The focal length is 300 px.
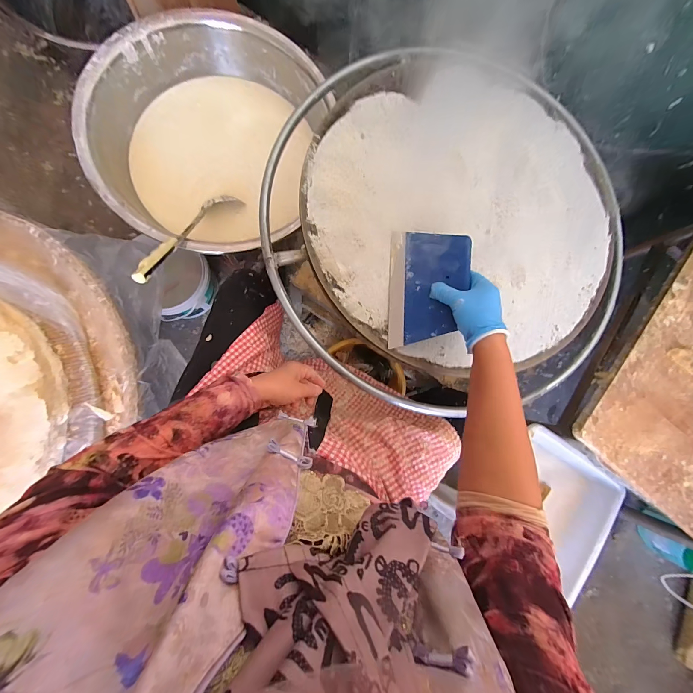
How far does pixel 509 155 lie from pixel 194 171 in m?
0.74

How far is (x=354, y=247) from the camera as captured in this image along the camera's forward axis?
49.7 centimetres

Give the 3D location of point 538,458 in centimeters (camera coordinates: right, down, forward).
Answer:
(48.9, 28.5, 76.1)

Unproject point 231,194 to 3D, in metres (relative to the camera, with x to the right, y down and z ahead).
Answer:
(-0.314, -0.417, 0.817)

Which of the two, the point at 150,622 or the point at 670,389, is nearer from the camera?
the point at 150,622

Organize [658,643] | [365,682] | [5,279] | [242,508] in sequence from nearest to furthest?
1. [365,682]
2. [242,508]
3. [5,279]
4. [658,643]

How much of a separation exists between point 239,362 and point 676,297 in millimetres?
860

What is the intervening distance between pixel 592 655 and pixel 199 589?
1.71 meters

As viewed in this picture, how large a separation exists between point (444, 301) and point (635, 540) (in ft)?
4.83

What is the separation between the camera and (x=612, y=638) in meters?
1.11

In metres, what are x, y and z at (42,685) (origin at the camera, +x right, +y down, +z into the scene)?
(-0.121, 0.135, 0.119)

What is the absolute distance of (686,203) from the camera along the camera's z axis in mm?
878

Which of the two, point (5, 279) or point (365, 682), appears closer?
point (365, 682)

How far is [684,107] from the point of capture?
73.4 cm

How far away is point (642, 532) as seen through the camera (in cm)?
114.4

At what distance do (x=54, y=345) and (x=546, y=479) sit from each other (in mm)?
1127

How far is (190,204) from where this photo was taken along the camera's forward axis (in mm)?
775

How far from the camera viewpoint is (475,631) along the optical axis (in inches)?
7.47

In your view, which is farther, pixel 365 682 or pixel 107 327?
pixel 107 327

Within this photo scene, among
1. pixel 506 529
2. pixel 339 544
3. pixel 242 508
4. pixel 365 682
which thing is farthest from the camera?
pixel 506 529

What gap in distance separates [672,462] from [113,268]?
1150mm

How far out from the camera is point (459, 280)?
44.6 cm

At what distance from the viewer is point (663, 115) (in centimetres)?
76.5
